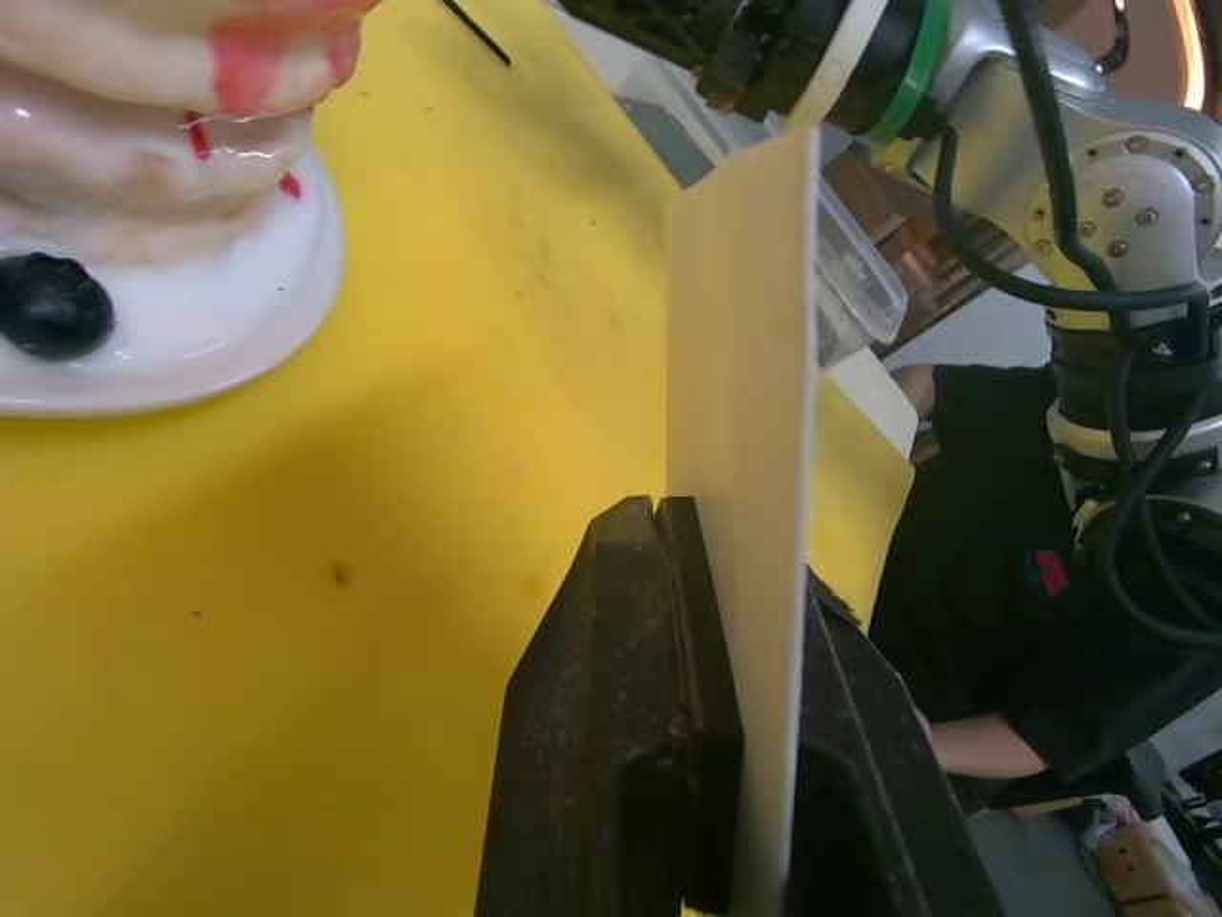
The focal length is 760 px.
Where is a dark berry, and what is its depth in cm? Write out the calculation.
Pixel: (58, 314)
Edges: (57, 258), (57, 360)
Size in pixels = 360 − 258 = 102 px
True size ≈ 1.3 cm
Distance = focal length × true size ÷ size in pixels = 760 × 1.3 ÷ 102 = 9.7 cm
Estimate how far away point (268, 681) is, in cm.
10.6
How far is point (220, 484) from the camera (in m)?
0.117
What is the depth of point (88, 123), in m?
0.091
